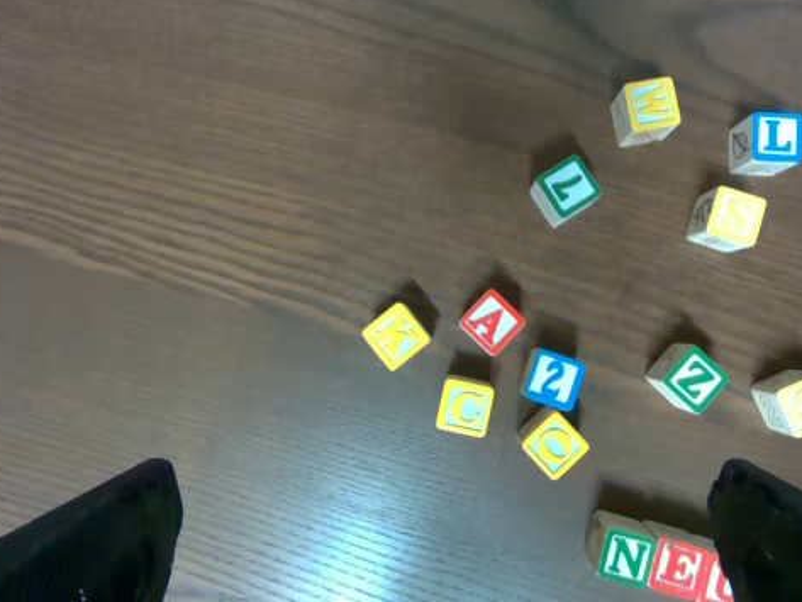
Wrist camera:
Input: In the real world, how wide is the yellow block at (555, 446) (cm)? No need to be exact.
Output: About 3 centimeters.
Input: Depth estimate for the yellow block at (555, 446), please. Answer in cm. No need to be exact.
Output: 32 centimeters from the camera.
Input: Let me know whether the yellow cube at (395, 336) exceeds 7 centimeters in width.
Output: No
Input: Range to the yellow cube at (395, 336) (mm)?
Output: The depth is 327 millimeters.
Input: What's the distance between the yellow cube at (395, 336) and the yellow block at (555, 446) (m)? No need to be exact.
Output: ~0.11 meters
